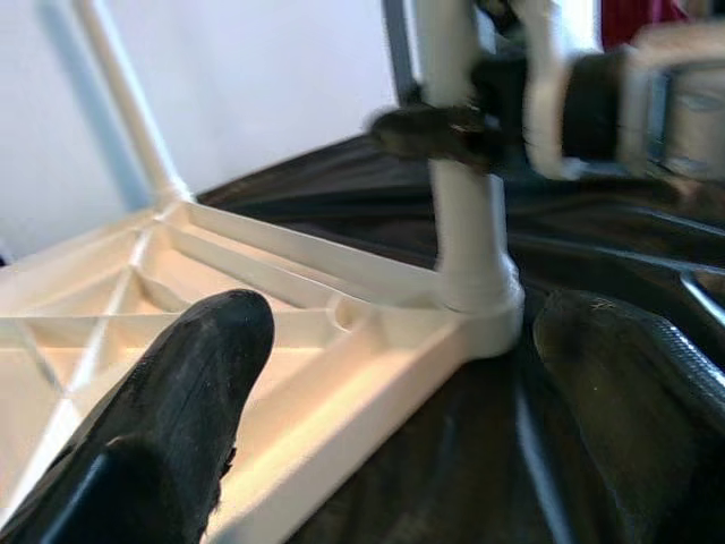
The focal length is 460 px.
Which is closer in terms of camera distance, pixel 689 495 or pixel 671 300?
pixel 689 495

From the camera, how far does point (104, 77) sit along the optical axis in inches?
21.22

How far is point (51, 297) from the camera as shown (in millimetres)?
482

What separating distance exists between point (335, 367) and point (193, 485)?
0.712ft

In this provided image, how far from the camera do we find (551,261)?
1.156ft

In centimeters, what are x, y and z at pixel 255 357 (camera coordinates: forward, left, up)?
(9.3, 2.3, -1.7)

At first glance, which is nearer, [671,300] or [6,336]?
[671,300]

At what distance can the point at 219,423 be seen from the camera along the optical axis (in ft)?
0.250

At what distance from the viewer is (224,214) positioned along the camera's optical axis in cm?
53.0

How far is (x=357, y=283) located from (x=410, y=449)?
157mm

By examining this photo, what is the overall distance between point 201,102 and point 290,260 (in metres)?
0.442

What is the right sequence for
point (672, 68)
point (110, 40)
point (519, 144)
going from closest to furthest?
1. point (672, 68)
2. point (519, 144)
3. point (110, 40)

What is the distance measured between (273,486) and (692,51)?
24.4 centimetres

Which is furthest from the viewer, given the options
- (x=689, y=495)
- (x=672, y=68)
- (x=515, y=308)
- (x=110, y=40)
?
(x=110, y=40)

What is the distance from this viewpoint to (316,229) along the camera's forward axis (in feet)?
1.660

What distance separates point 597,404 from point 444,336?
20.0 centimetres

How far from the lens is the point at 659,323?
70 mm

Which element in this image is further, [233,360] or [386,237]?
[386,237]

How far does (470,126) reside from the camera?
0.217 metres

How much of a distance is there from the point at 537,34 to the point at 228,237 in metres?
0.410

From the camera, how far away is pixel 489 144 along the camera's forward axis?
0.719ft

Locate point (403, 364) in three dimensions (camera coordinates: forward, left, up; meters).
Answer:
(0.270, -0.021, -0.054)

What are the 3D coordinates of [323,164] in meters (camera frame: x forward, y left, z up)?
(0.714, 0.069, 0.166)
